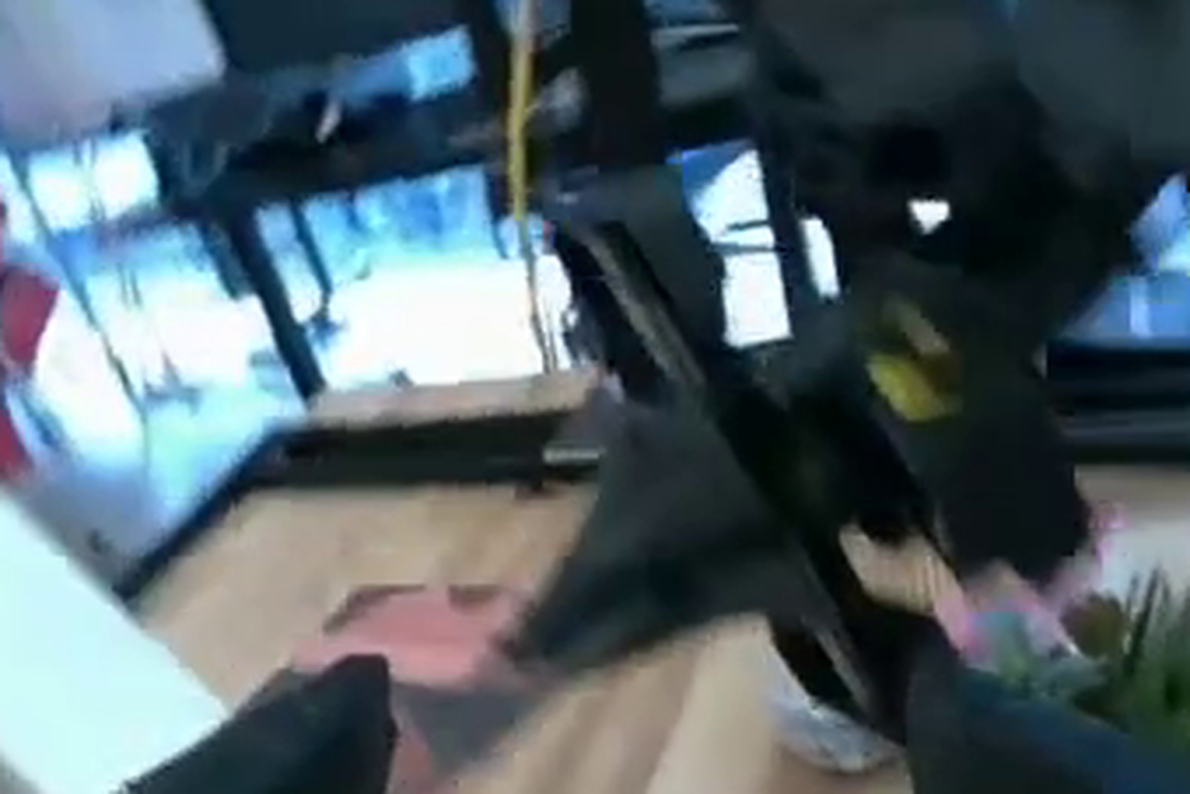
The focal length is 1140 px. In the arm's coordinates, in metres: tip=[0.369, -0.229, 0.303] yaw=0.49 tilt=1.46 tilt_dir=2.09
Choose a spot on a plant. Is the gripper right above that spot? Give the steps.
Plant: at (1188, 687)
Where the gripper would land: below the image
Error right in the image ≈ 0.165 m
Error up in the image ≈ 0.211 m
Image right, in the arm's axes = (cos(yaw), sin(yaw)) = (cos(0.49), sin(0.49)) = (0.882, 0.471)
Image up, in the arm's axes = (-sin(yaw), cos(yaw)) = (-0.471, 0.882)
Move = error right · image right + error up · image up = 0.165 · (0.882, 0.471) + 0.211 · (-0.471, 0.882) = (0.046, 0.264) m
Goal = tip + move = (0.369, -0.229) + (0.046, 0.264) = (0.415, 0.035) m
Length of the move = √(0.046² + 0.264²) = 0.268 m
Lined up (within 0.02 m)? 0.268 ≥ 0.02, so no
